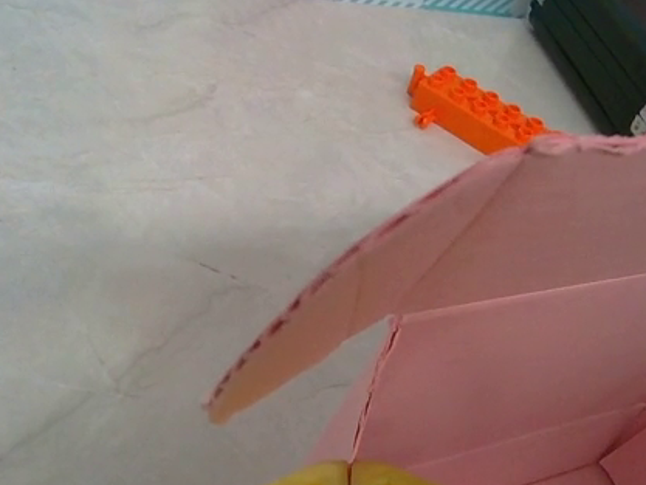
Q1. Which is farther away in this picture, the spot at <302, 247> or the spot at <428, 113>?
1. the spot at <428, 113> 2. the spot at <302, 247>
A1. 1. the spot at <428, 113>

Q2. Estimate depth: the spot at <107, 324>.
1. 3.7 centimetres 2. 12.8 centimetres 3. 24.0 centimetres 4. 6.9 centimetres
A2. 3. 24.0 centimetres

Q3. Range to the spot at <152, 141>?
1. 269.6 centimetres 2. 64.7 centimetres 3. 132.1 centimetres 4. 31.7 centimetres
A3. 4. 31.7 centimetres

Q4. Which would the camera see as farther away: the spot at <422, 451> or the spot at <601, 219>?
1. the spot at <601, 219> 2. the spot at <422, 451>
A4. 2. the spot at <422, 451>

Q5. Need depth of the spot at <533, 385> from the camera.
1. 27.6 centimetres 2. 7.3 centimetres 3. 14.2 centimetres
A5. 3. 14.2 centimetres

Q6. Not the pixel distance, the real one: how far is the spot at <107, 324> from the spot at <428, 113>?
1. 23.1 centimetres 2. 49.8 centimetres
A6. 1. 23.1 centimetres

